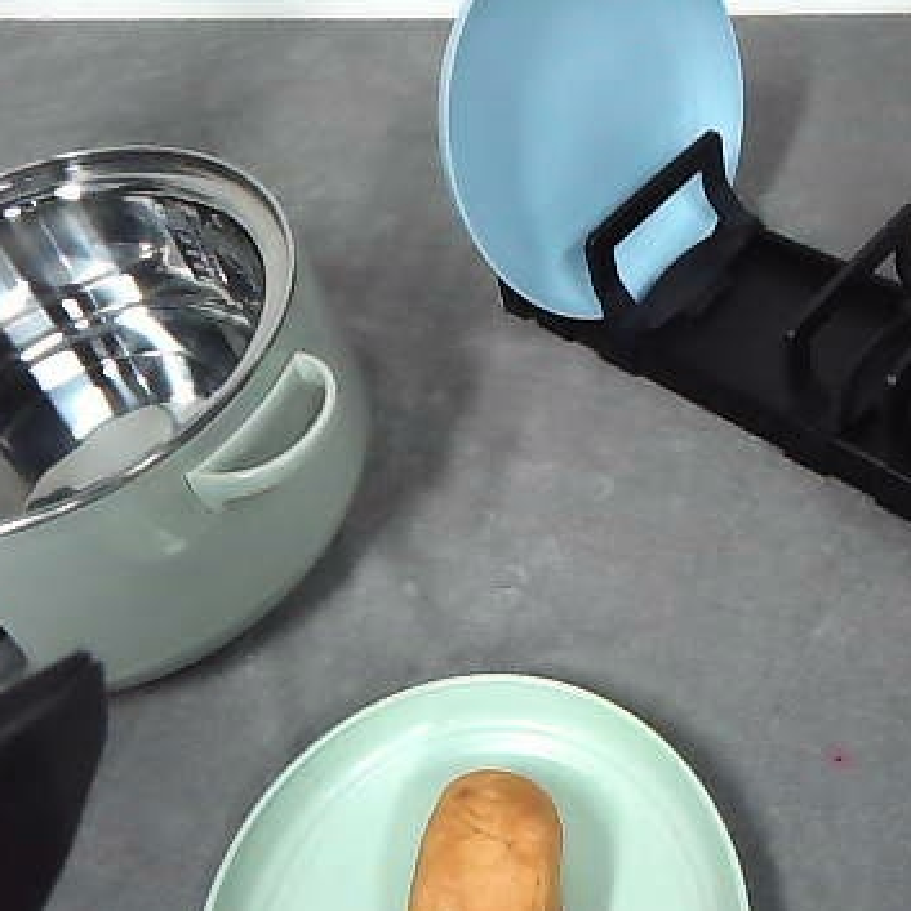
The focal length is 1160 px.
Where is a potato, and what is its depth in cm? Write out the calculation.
Pixel: (483, 899)
Endpoints: (411, 899), (561, 899)
Span in the image = 561 − 411 = 150 px
Actual span ≈ 5.1 cm
Depth = focal length × actual span ÷ span in the image = 1160 × 5.1 ÷ 150 = 39.4 cm
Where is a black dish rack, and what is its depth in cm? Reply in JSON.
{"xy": [899, 372], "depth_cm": 48.5}
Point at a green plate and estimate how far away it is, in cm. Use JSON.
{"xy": [292, 889], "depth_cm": 44.8}
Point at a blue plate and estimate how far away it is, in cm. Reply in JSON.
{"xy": [589, 76], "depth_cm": 60.2}
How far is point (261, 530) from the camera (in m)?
0.485
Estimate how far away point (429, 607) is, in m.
0.536
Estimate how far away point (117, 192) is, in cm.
56.7
